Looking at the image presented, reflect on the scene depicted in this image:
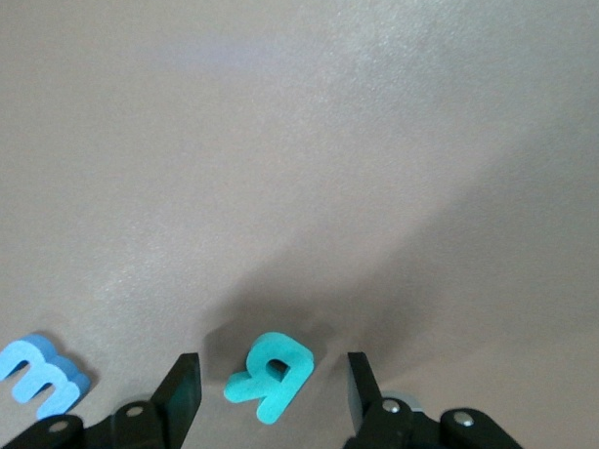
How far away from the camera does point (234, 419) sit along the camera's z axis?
0.164 meters

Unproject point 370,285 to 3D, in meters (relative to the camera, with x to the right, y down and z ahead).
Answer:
(0.029, 0.025, 0.156)

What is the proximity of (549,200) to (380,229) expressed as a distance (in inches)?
2.65

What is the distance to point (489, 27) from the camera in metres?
0.144

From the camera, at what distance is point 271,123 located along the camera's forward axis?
152 mm

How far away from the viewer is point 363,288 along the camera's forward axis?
156 millimetres

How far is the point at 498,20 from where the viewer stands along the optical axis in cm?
14.4

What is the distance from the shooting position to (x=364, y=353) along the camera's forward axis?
15.0cm

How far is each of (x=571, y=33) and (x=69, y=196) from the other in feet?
0.686

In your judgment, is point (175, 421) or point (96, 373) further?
point (96, 373)

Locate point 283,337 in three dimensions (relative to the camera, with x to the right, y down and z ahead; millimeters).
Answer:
(-6, 46, 154)

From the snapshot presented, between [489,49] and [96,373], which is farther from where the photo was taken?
[96,373]

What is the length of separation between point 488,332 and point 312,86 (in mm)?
123

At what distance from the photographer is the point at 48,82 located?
0.507ft

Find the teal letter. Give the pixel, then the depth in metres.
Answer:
(270, 376), 0.151 metres

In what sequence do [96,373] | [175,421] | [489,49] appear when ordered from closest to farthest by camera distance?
[175,421] < [489,49] < [96,373]

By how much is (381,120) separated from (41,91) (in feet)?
0.459

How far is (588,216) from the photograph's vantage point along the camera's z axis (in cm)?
14.9
